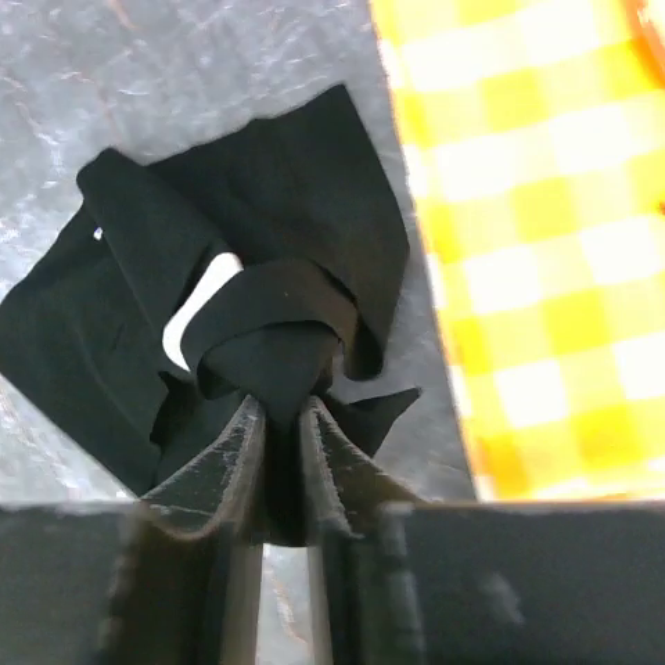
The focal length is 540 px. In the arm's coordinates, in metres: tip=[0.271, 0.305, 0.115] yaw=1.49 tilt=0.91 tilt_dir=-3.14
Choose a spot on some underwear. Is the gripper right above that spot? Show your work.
Underwear: pixel (252, 222)
Where the gripper would land: (284, 409)
Offset right in the picture ≈ -0.025 m
Offset up in the picture ≈ 0.076 m
Picture right, in the arm's axes = (cos(yaw), sin(yaw)) = (cos(1.49), sin(1.49)) = (0.081, 0.997)
Picture up, in the arm's axes = (-sin(yaw), cos(yaw)) = (-0.997, 0.081)
Move = offset right × picture right + offset up × picture up = -0.025 × (0.081, 0.997) + 0.076 × (-0.997, 0.081) = (-0.078, -0.019) m
Goal = tip + move = (0.271, 0.305) + (-0.078, -0.019) = (0.193, 0.286) m
Distance to move = √((-0.078)² + (-0.019)²) = 0.080 m
Lined up (within 0.02 m)? 0.080 ≥ 0.02, so no
